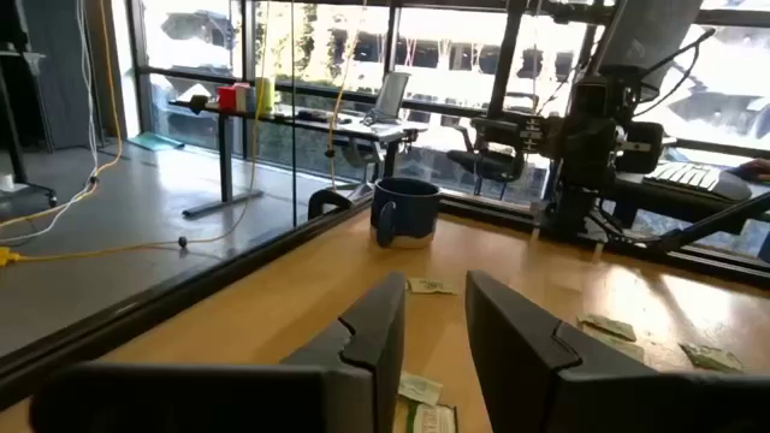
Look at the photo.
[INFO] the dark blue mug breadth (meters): 0.10
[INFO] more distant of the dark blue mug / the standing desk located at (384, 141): standing desk
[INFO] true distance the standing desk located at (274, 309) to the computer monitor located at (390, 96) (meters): 2.56
